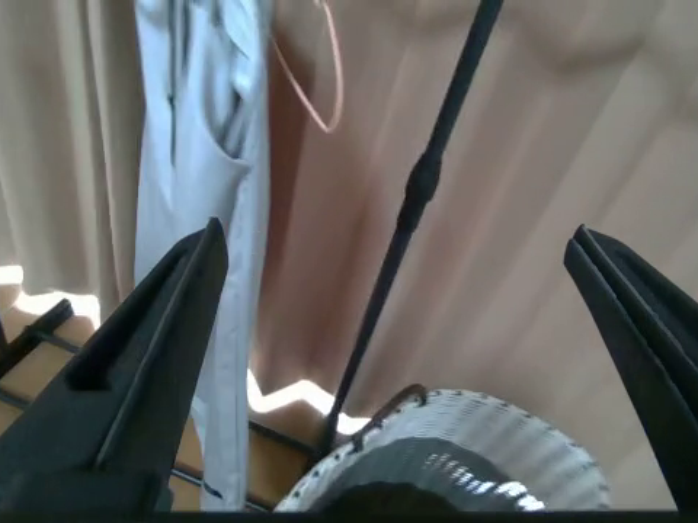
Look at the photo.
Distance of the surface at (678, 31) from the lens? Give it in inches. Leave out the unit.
22.2
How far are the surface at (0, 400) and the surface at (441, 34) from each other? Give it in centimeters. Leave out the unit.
109.4
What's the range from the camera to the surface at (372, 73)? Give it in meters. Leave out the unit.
0.687
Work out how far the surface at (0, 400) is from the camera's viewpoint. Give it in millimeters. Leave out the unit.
997
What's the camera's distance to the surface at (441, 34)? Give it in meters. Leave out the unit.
0.623
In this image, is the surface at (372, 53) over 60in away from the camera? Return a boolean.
False
